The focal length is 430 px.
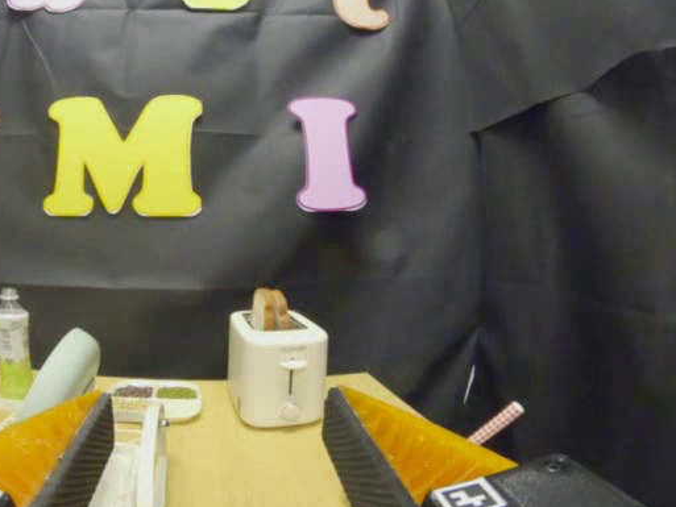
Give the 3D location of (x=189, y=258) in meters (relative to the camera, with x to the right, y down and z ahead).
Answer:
(-0.302, 0.014, 0.830)

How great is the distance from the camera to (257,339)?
0.554 meters

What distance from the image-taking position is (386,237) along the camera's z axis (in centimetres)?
98.3

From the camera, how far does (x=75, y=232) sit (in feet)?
2.437

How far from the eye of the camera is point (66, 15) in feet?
2.270

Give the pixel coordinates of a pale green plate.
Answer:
(63, 370)

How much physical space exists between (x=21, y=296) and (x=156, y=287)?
29.8 cm

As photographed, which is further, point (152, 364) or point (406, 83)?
point (406, 83)

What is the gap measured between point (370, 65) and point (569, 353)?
85.8cm

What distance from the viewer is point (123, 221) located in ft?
2.562

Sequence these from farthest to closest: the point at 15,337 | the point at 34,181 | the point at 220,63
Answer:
the point at 220,63 > the point at 34,181 > the point at 15,337

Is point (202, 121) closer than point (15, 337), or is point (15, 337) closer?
point (15, 337)

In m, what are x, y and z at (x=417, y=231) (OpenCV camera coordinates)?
(0.190, -0.058, 0.996)

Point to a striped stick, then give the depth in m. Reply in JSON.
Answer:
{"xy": [497, 423], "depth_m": 0.276}

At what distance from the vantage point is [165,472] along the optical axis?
0.389 meters

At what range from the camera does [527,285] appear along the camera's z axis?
86.2 cm

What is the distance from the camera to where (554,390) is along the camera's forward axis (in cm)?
74.1

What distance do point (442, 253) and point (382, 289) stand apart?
6.80 inches

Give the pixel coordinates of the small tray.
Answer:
[157,395]

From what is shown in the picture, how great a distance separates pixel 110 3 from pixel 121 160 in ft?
1.553
